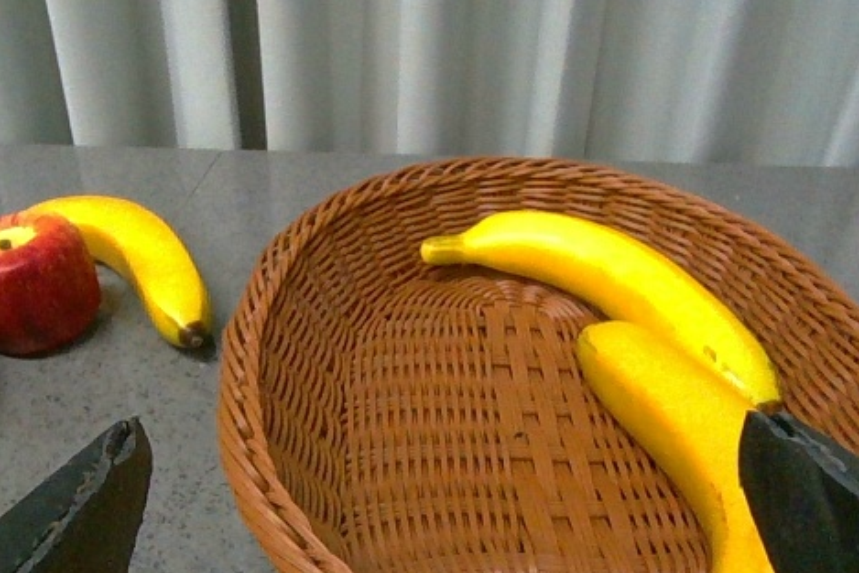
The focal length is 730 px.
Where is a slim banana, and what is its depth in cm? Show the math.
Pixel: (572, 253)
Opposite edges: (474, 225), (763, 350)
Size in pixels = √((763 - 474)² + (350 - 225)²) = 315 px
True size ≈ 15.7 cm
Distance = focal length × true size / size in pixels = 730 × 15.7 / 315 = 36.4 cm
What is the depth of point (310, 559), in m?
0.19
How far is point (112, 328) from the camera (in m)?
0.39
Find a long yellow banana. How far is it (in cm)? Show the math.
Pixel: (132, 242)
Opposite edges: (119, 274), (167, 224)
Size in pixels = √((167 - 119)² + (274 - 224)²) = 69 px
True size ≈ 3.9 cm
Distance = focal length × true size / size in pixels = 730 × 3.9 / 69 = 41.3 cm
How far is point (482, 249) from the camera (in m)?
0.40
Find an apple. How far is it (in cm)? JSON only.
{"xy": [22, 275], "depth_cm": 34.8}
